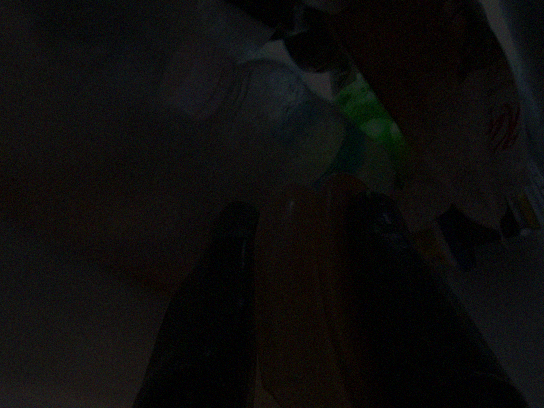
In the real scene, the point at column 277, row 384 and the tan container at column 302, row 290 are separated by 2 cm, point to point.
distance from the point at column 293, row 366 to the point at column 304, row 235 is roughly 3 cm
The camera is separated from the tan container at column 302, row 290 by 7 cm.
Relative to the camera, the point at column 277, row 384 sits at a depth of 7 cm.
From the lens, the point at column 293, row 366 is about 6 cm away.
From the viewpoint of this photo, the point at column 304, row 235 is 8 cm away.
